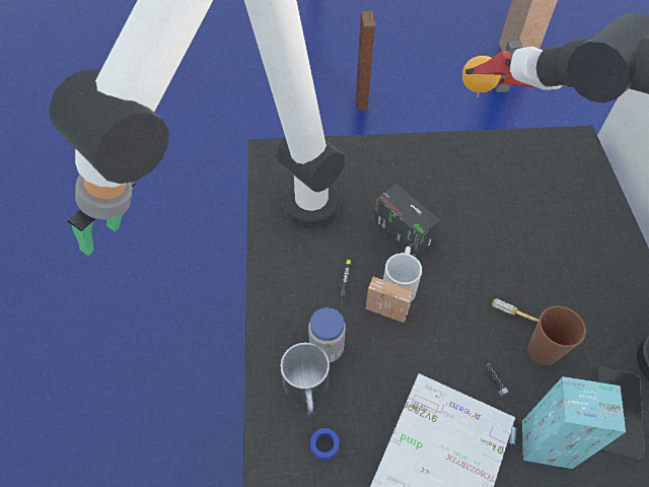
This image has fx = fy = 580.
Prompt: What's the distance to point (302, 261) from the camera position? Use millimeters.
Response: ~1207 millimeters

Prompt: Estimate the distance between the camera and the cup at (559, 331). Use millimeters.
Response: ~1070 millimeters

Prompt: Need the closer of point (265, 62) and the mug at (404, 271) to the camera.
Response: Point (265, 62)

Prompt: Less than 4000 millimeters between the lens and point (176, 298)?
Response: Yes

Prompt: Looking at this photo, what's the depth of the box at (406, 219)? Use millimeters.
Response: ~1175 millimeters

Prompt: If I drew a straight line from point (176, 298) to the mug at (404, 271), how long would it be? Use millimeters.
Response: ~1163 millimeters

Prompt: please estimate depth for point (615, 391)
Use millimeters.
Response: ~836 millimeters

Prompt: Let me check the distance from the box at (406, 219) to point (394, 307). Use millimeters.
Response: ~191 millimeters

